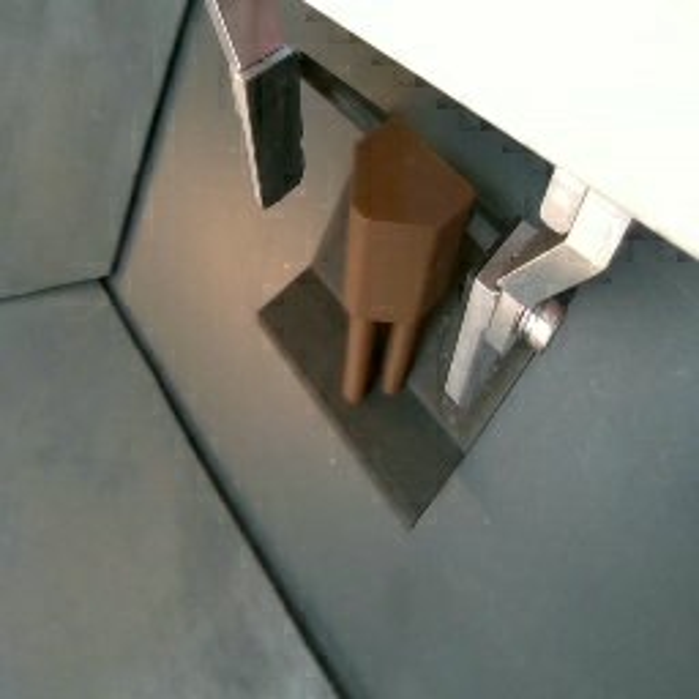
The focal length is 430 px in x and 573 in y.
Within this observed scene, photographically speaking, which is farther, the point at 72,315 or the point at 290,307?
the point at 72,315

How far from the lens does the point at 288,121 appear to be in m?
0.15

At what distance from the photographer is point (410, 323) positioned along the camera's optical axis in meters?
0.17

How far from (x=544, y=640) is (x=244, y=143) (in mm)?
277

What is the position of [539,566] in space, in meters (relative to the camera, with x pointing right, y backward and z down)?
(0.095, -0.204, 0.079)

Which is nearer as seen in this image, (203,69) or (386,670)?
(386,670)

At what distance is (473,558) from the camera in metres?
0.22

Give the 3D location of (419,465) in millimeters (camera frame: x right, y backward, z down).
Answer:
(38, -210, 43)

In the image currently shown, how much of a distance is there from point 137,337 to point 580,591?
0.35 m

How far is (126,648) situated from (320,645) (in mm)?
127

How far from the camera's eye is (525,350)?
0.19 metres

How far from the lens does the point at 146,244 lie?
1.144ft

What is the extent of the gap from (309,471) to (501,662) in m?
0.13

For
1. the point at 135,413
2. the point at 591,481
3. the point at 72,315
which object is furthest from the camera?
the point at 72,315

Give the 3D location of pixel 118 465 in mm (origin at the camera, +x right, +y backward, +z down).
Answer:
(-168, -319, 66)

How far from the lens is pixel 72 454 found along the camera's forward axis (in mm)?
323

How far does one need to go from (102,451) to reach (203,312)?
0.370 ft

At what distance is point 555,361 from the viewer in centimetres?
19.3

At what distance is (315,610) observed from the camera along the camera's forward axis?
0.28 metres

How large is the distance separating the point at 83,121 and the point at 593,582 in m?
0.40

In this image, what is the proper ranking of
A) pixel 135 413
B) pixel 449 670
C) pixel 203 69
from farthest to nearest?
1. pixel 135 413
2. pixel 203 69
3. pixel 449 670

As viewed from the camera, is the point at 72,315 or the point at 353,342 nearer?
the point at 353,342

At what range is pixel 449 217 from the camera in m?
0.14
